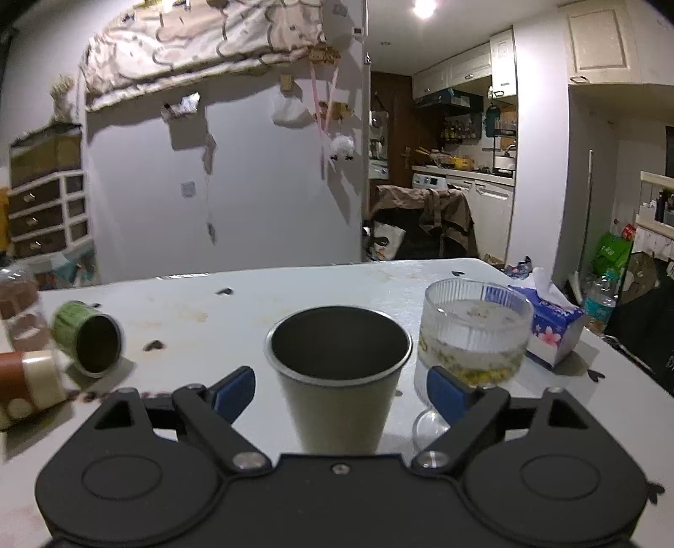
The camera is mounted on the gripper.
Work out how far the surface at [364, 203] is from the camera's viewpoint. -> approximately 116.1 centimetres
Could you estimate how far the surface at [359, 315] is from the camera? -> approximately 20.8 centimetres
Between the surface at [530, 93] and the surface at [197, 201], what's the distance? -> approximately 179.9 centimetres
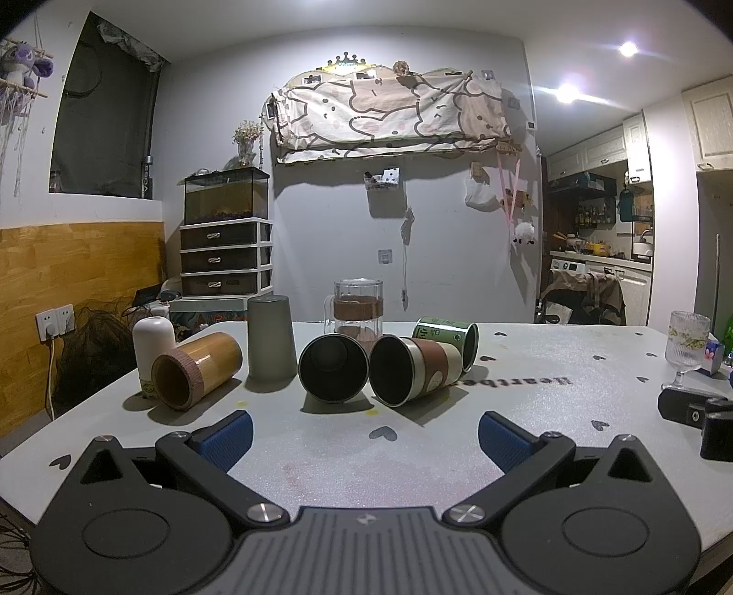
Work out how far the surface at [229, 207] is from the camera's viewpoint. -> approximately 113.6 centimetres
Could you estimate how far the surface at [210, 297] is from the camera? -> approximately 117.2 centimetres
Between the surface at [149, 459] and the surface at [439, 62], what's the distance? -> approximately 159.7 centimetres
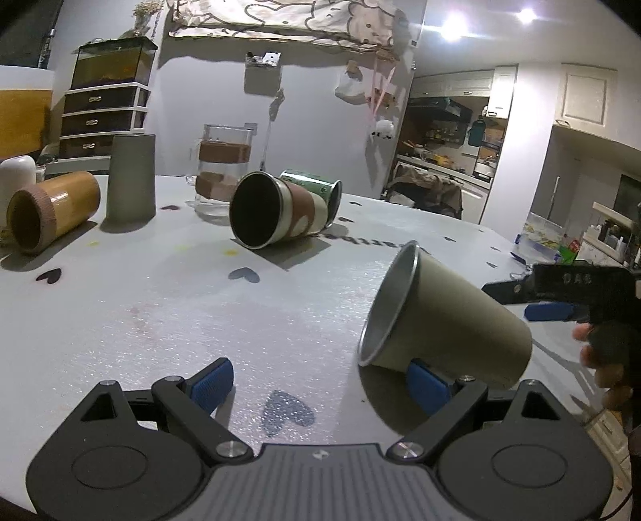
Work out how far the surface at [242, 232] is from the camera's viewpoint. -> approximately 32.6 centimetres
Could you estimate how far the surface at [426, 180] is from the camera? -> approximately 132.0 centimetres
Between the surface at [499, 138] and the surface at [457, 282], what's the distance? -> approximately 257.4 centimetres
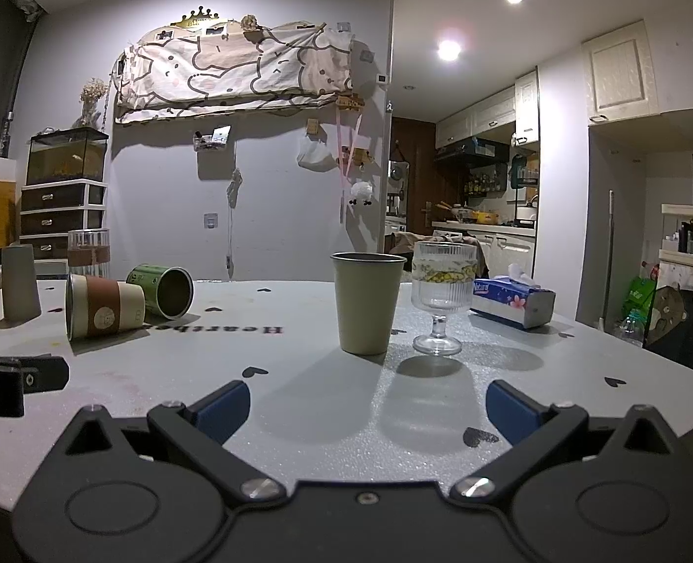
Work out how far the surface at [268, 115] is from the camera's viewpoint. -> approximately 126.8 centimetres
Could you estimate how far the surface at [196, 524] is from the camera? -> approximately 4.3 centimetres
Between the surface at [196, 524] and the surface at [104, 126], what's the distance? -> approximately 161.8 centimetres
